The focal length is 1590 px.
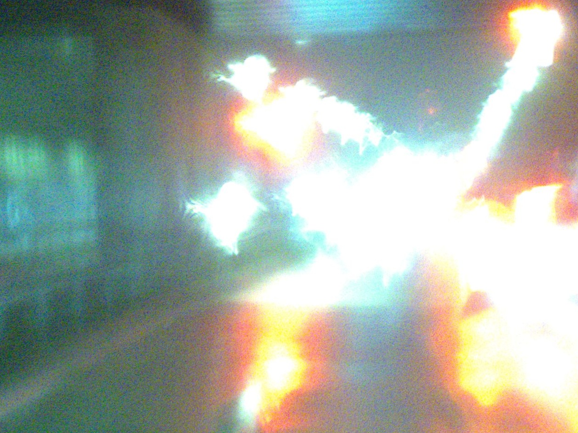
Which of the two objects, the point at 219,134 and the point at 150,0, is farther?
the point at 219,134

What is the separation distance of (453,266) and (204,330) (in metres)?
5.33

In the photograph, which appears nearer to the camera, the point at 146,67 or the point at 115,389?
the point at 115,389

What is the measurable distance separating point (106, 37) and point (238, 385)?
14913 mm

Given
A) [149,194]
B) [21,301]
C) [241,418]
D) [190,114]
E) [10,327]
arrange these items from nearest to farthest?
[241,418], [21,301], [10,327], [149,194], [190,114]

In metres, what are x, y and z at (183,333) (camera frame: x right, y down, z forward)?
(-1.27, 1.40, 19.19)

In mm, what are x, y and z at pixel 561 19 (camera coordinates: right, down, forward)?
(5471, -3926, 32028)

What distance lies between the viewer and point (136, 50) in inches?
1092

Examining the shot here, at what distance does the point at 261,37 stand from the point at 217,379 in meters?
21.5

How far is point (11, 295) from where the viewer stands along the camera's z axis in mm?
13600

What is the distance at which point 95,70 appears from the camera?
1102 inches

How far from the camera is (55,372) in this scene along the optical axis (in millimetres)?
13246

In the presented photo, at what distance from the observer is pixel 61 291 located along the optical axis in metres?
15.5

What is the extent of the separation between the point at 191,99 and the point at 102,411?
1836 cm

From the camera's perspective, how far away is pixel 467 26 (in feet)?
109

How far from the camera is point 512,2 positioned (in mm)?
29393

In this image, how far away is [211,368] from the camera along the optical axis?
14972 mm

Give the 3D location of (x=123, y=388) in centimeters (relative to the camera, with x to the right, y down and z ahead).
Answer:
(-138, 143, 1327)

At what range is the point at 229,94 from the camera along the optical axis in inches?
1396

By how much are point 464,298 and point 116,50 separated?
8.27 meters

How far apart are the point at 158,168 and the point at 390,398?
15254mm

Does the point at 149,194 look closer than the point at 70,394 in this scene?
No

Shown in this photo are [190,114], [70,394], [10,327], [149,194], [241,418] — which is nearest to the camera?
[241,418]
